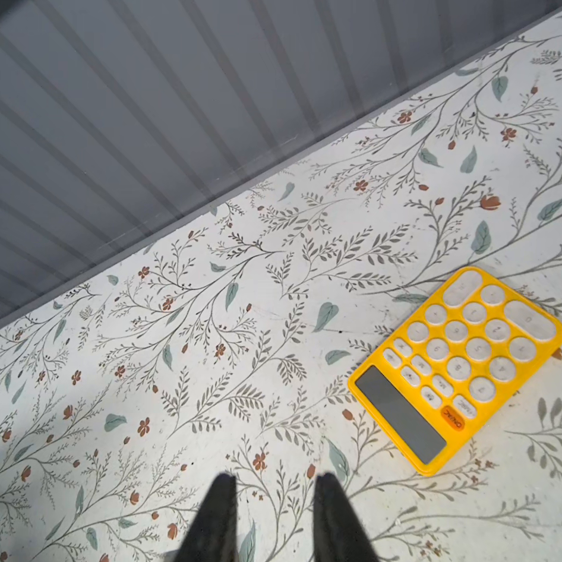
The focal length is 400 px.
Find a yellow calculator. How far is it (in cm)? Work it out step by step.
Position in the image: (476, 340)
Edges: (385, 431), (520, 294)
Size in the image = √((520 - 385)² + (431 - 294)²) = 192 px
Real size ≈ 13.9 cm
Distance = focal length · real size / size in the image = 400 · 13.9 / 192 = 29.0 cm
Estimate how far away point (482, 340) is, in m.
0.29
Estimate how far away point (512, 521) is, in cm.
24.8
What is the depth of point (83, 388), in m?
0.48
